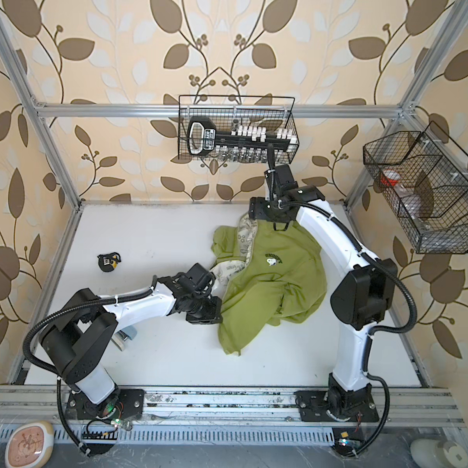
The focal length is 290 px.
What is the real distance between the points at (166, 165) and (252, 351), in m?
0.727
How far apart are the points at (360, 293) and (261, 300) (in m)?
0.397
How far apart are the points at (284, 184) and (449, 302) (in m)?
0.572
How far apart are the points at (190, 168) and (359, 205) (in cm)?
72.8
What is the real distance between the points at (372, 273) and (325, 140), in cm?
63.9
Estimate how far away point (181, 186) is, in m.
1.203
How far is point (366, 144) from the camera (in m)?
0.861
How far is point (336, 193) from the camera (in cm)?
123.0
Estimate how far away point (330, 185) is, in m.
1.205
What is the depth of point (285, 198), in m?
0.655
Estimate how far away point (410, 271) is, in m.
0.940
